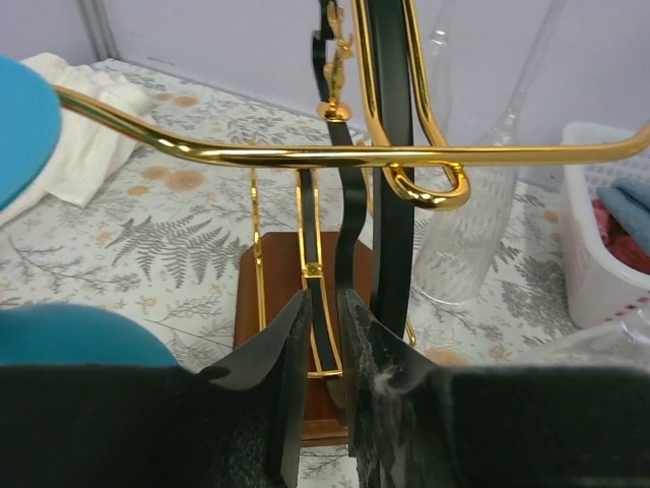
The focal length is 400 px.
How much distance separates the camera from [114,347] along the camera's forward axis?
122 mm

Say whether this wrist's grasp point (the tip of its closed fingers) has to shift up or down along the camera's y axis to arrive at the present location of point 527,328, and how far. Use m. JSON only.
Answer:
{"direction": "down", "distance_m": 0.056}

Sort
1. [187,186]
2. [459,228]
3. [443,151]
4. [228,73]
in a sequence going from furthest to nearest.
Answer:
[228,73], [187,186], [459,228], [443,151]

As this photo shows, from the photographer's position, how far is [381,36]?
101 millimetres

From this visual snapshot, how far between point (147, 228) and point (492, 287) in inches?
14.37

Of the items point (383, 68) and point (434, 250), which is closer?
point (383, 68)

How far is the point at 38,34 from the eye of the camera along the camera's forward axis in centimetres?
65.6

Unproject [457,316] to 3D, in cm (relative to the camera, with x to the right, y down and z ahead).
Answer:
(12.1, 6.4, 37.3)

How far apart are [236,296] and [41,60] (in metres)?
0.460

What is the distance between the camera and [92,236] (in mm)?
407

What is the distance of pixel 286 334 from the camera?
0.099 metres

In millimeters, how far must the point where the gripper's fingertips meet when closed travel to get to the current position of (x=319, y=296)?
181

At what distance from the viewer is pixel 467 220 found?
321mm

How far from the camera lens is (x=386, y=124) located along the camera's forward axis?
10.3 cm

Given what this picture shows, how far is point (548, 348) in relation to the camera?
35.3cm

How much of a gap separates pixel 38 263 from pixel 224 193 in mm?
200

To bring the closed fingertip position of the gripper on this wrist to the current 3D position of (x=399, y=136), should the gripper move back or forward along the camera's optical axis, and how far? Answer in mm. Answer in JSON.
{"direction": "back", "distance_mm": 45}

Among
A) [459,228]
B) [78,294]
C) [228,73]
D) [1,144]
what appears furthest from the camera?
[228,73]

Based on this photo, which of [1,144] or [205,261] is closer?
[1,144]

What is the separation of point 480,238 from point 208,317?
0.242 metres

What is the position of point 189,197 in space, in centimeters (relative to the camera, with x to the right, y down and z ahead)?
(-16.3, -5.9, 46.4)

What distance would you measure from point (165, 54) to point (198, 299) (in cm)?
56.4

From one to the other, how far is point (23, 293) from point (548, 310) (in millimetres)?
489

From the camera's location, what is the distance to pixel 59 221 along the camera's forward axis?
41.9 cm

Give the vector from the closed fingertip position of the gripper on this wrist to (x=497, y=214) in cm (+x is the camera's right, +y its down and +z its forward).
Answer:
(13.3, -4.6, 16.1)

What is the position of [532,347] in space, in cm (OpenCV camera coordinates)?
(18.3, 8.9, 35.5)
